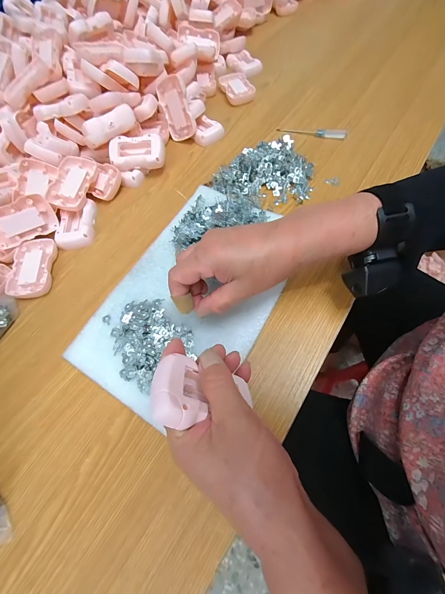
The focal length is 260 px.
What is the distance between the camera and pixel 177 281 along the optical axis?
24.2 centimetres

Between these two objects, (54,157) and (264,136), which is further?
(264,136)

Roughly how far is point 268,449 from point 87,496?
200 mm

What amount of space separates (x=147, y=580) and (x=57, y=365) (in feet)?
0.73

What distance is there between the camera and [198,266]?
231mm

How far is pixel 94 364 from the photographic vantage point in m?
0.29

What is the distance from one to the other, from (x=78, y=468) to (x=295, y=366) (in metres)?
0.24

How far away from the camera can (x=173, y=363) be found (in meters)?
0.20

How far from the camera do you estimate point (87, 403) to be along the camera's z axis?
0.29m

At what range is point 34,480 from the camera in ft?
0.84

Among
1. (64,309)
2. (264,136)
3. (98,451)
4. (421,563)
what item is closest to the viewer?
(421,563)

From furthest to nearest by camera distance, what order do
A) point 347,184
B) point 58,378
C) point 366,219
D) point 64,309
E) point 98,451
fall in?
1. point 347,184
2. point 64,309
3. point 58,378
4. point 98,451
5. point 366,219

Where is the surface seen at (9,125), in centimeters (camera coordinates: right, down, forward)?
(-35.3, -28.3, 43.1)

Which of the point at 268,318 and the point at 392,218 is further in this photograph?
the point at 268,318

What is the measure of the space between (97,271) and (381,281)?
35.3cm

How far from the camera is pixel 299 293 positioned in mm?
321

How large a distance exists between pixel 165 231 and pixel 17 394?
0.866 ft

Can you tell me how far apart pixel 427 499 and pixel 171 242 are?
37.0 centimetres

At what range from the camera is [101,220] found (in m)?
0.41

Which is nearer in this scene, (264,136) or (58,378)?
(58,378)

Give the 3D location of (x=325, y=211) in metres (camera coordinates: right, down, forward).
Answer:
(0.098, -0.081, 0.248)

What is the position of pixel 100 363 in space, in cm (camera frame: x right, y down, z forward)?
(-13.7, 7.5, 29.3)

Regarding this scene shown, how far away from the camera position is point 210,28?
0.57 m
